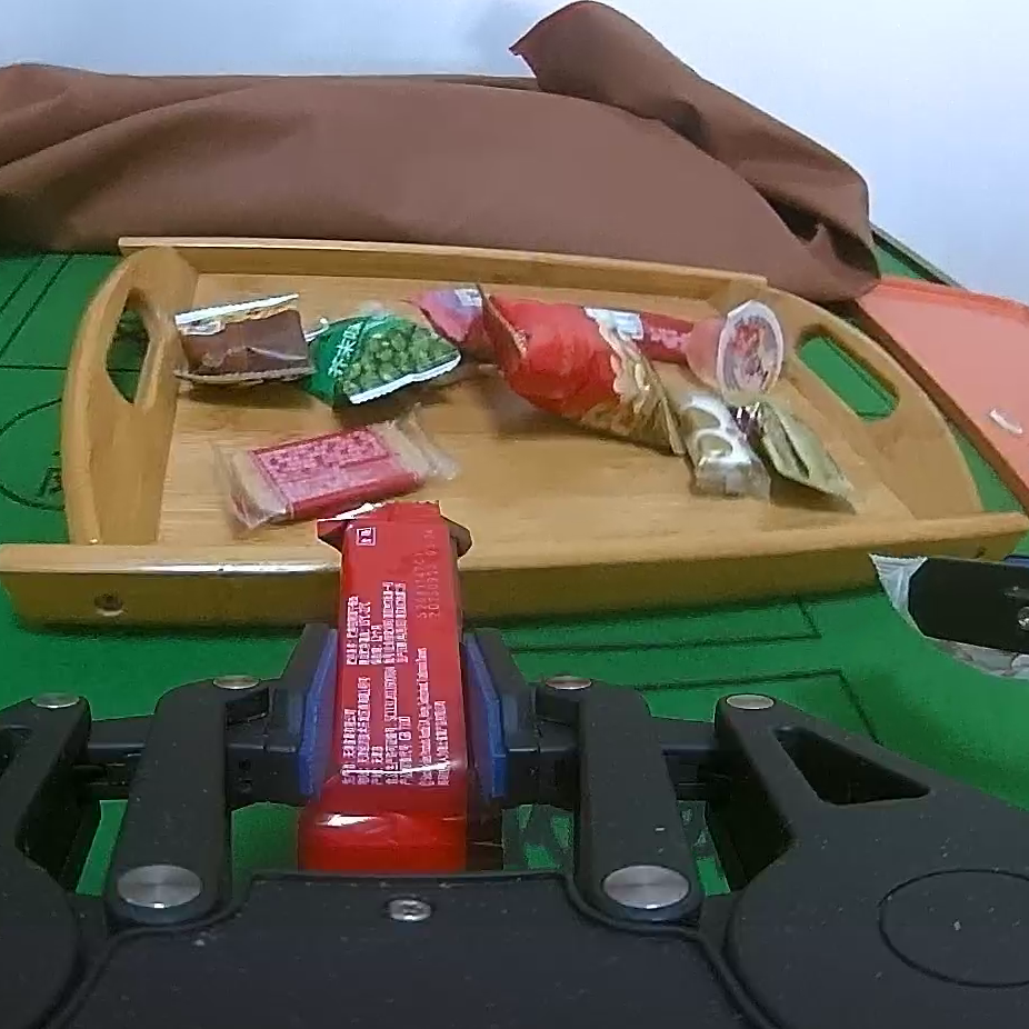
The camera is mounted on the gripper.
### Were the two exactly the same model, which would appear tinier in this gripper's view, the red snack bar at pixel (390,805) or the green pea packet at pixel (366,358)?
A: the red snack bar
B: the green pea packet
B

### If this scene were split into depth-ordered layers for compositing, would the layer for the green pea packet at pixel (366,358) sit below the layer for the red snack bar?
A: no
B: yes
B

